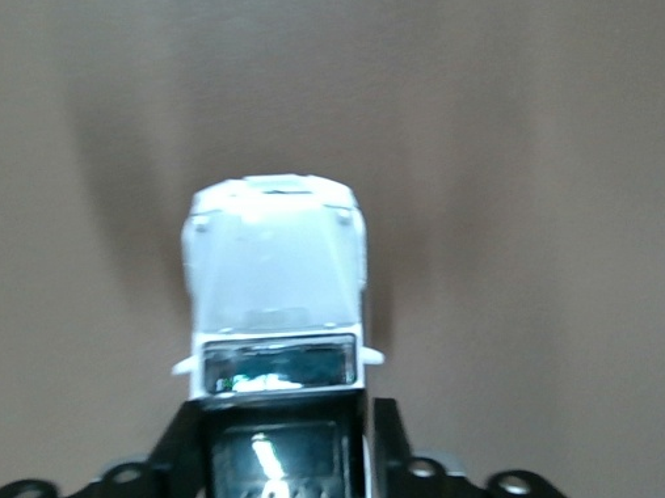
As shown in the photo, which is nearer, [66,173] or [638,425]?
[66,173]

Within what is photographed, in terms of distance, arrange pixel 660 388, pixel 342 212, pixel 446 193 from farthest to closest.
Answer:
1. pixel 660 388
2. pixel 446 193
3. pixel 342 212

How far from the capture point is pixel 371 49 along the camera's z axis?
0.158 m

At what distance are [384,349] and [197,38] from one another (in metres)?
0.121

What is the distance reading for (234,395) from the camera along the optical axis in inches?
5.35

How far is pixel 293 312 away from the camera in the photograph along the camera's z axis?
0.142 metres

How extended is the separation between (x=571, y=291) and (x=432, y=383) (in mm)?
60

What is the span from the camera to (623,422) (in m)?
0.198

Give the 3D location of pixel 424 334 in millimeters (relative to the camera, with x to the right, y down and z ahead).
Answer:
(33, 31, 183)

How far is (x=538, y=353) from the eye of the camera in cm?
18.8

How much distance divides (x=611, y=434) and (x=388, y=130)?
0.479 ft

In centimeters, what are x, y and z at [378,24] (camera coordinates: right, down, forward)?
(1.4, -7.0, 15.7)

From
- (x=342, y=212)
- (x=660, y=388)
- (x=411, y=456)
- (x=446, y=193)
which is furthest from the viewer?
(x=660, y=388)

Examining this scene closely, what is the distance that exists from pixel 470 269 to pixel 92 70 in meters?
0.140

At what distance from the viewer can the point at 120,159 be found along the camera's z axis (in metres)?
0.161

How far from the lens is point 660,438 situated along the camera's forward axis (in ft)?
0.658

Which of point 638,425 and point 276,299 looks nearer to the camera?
point 276,299

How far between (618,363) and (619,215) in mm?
57

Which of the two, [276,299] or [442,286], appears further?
[442,286]

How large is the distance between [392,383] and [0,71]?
0.542 ft

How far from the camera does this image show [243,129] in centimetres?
16.2

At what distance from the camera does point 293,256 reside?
0.463 feet

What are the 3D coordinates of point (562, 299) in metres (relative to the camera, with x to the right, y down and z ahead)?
(0.082, 0.018, 0.184)
